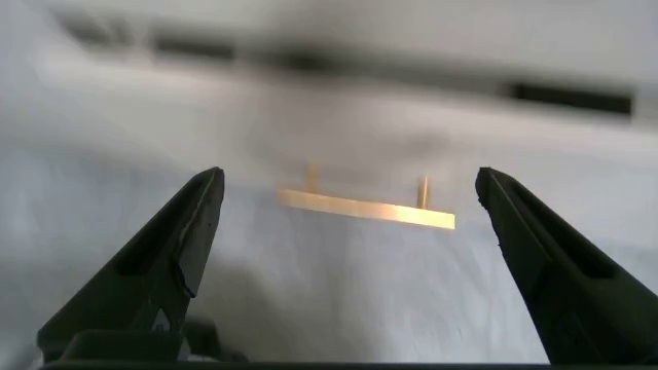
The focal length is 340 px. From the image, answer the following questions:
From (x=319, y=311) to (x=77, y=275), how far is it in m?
0.518

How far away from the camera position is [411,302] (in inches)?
26.10

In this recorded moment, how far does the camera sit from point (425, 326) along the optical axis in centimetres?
65.4

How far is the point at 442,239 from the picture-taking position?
68.5 centimetres

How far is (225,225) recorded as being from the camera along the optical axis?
70.4cm

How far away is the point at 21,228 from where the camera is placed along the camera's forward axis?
0.729 m

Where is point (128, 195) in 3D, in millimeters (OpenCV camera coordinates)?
(-431, 25, 719)

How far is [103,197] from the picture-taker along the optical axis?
73.0 centimetres

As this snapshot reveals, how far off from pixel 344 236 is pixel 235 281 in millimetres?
241

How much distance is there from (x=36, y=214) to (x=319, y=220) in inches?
24.56

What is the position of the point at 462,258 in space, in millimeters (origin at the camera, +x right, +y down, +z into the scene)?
(270, 150, 677)

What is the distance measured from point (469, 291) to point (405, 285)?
4.97 inches

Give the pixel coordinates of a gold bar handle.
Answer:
(365, 211)

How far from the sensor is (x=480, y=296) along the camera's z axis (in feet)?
2.171

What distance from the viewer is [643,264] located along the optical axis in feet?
2.198
